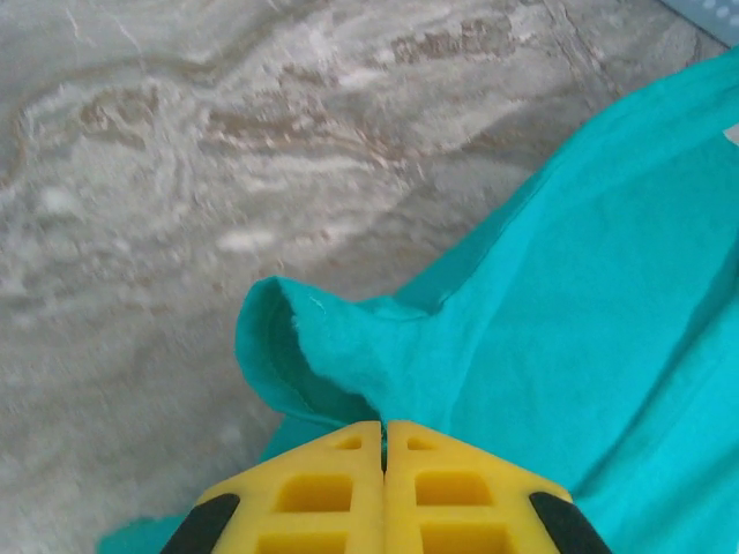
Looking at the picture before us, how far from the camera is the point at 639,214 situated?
342mm

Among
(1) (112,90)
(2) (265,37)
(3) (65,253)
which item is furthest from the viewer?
(2) (265,37)

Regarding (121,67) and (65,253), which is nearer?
(65,253)

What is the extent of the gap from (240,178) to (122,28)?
0.466ft

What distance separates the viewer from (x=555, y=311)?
0.988ft

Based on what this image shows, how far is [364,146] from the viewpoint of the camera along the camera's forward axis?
320mm

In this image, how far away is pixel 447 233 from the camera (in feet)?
1.02

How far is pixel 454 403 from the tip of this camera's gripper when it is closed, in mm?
174

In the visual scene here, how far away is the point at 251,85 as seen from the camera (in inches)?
12.49

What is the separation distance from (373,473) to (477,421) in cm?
21.1

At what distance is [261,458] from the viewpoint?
0.775 feet

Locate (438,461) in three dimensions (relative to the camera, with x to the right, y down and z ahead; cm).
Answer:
(1.0, 2.9, 7.2)

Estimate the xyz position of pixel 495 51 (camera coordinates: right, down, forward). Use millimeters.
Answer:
(101, -190, 378)

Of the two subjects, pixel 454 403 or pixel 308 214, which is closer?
pixel 454 403

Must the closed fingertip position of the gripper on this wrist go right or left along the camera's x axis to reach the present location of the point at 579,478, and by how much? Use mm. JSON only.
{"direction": "right", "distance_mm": 120}

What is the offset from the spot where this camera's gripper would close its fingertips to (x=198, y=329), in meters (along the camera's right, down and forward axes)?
(-0.102, -0.006, 0.164)

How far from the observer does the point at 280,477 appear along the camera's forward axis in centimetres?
6.9

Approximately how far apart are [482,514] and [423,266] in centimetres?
24.3

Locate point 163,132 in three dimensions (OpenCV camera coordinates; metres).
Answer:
(-0.138, -0.095, 0.292)

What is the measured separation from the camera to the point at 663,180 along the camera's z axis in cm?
35.4

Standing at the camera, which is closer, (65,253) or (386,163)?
(65,253)

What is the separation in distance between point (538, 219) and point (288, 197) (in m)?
0.17

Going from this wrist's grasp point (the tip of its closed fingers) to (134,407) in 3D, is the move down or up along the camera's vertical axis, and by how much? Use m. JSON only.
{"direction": "down", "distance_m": 0.034}

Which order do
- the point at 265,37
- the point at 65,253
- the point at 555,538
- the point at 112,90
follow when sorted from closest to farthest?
the point at 555,538 < the point at 65,253 < the point at 112,90 < the point at 265,37

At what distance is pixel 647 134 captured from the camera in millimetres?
340

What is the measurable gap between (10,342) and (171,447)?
10.1 cm

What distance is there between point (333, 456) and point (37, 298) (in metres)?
0.25
